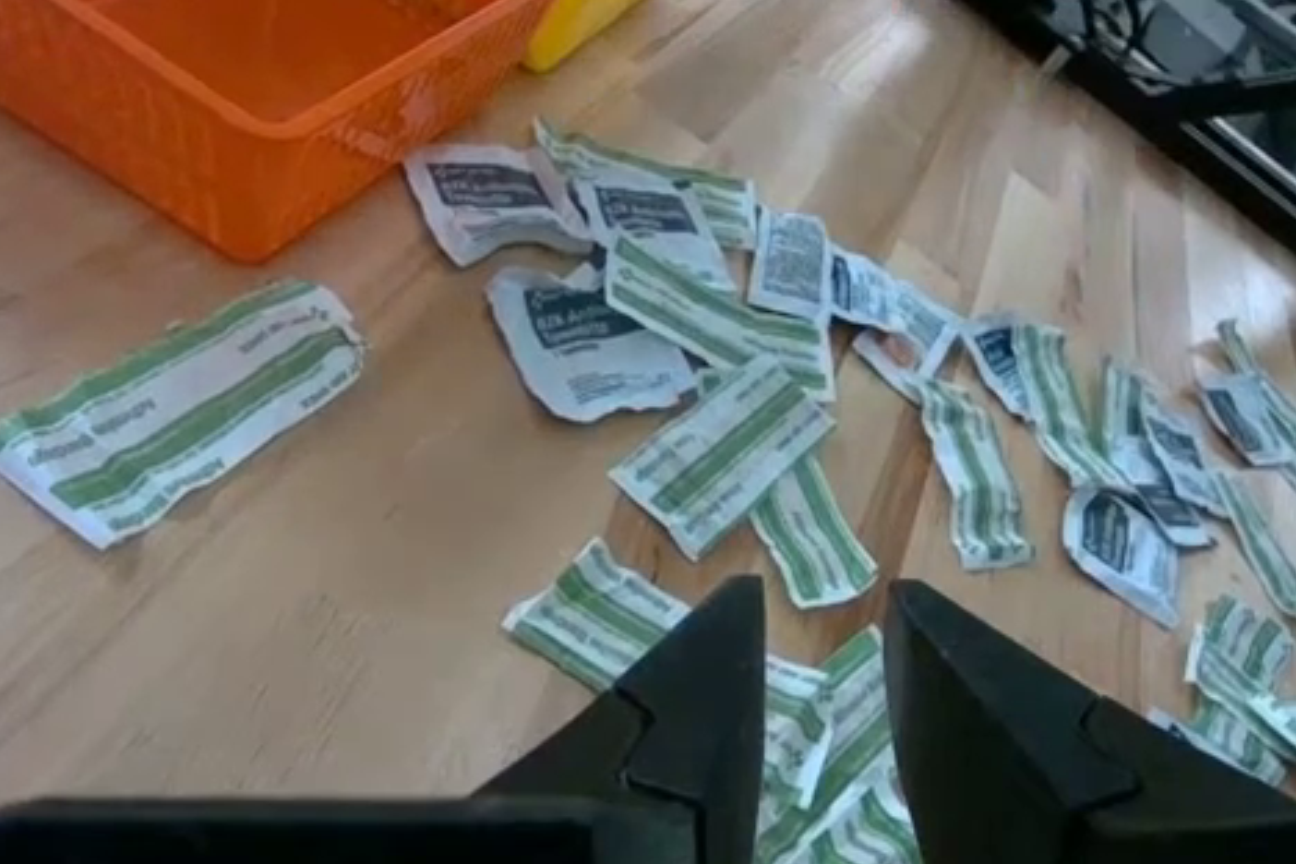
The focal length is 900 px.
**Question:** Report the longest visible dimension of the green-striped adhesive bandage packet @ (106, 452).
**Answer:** 81 millimetres.

